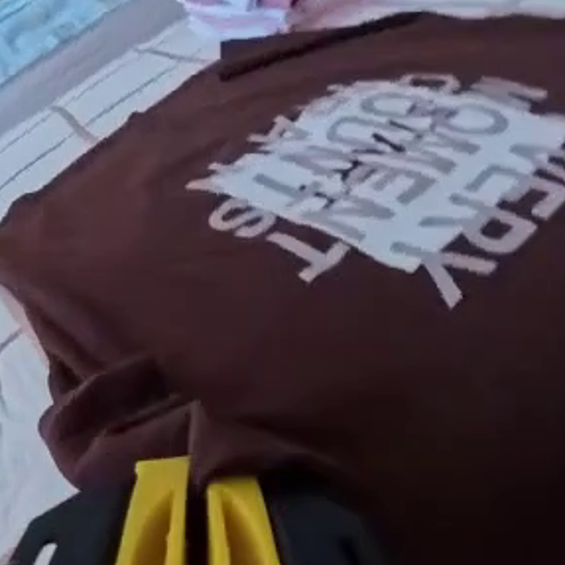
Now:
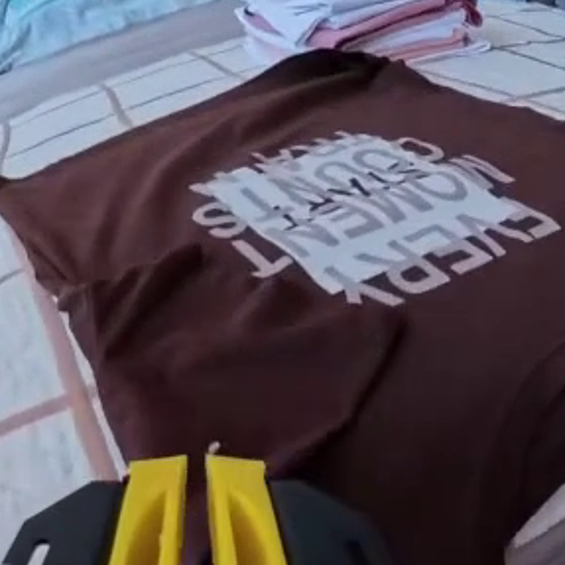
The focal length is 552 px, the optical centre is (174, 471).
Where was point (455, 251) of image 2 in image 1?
[528, 191]
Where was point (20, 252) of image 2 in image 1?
[14, 310]
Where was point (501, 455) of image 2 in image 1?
out of view
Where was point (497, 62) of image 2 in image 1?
out of view
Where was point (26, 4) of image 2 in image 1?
out of view
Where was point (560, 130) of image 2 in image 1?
out of view
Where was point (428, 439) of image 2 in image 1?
out of view
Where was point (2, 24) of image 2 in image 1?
out of view
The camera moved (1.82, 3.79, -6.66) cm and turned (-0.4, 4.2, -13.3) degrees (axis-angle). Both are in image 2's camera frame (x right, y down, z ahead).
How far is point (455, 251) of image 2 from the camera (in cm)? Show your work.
Same point in image 1: (528, 191)
Lens distortion: too large to triangulate
Estimated depth ≈ 33.3 cm
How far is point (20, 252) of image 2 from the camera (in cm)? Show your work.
Same point in image 1: (14, 310)
Lens distortion: too large to triangulate
Estimated depth ≈ 50.5 cm
